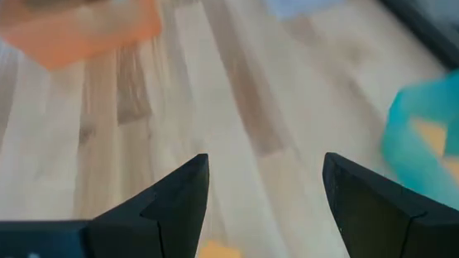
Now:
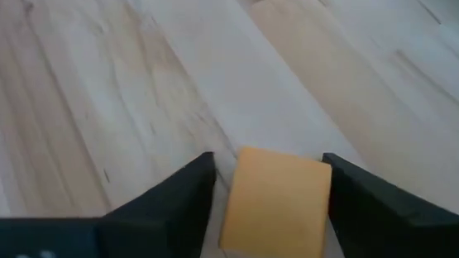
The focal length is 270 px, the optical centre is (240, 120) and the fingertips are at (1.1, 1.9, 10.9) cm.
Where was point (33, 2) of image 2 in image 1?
[152, 132]
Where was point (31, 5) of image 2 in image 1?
[151, 135]
